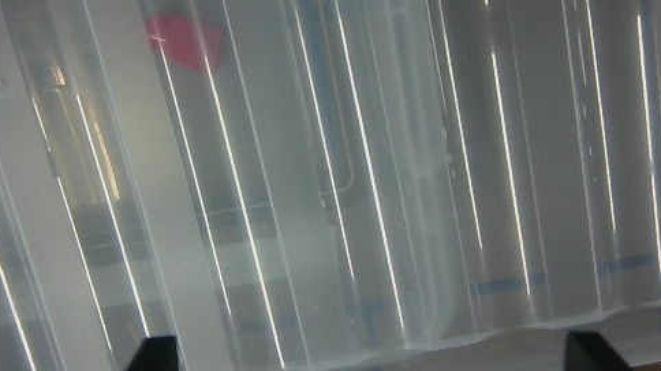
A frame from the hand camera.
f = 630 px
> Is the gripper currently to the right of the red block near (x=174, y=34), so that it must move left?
yes
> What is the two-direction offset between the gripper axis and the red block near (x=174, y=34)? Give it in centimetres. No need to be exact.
8 to the left and 9 up
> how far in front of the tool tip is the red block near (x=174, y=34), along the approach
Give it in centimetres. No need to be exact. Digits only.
14
